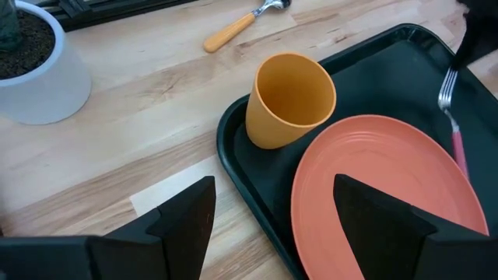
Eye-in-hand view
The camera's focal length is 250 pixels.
how much do i slide the jaws over and up or down so they're lined up on the tray seen at 387,71 -> Right by 21.9 centimetres, up by 2.5 centimetres
Which way must you shift to be aligned with the plate seen at 370,148: left or right? -> Right
I need to center on the orange-yellow handle seen at 215,42. Shift left or right? -> Left
Given the gripper's current pointing direction, how far ahead of the fingertips is the tray seen at 387,71? -> 34.2 centimetres
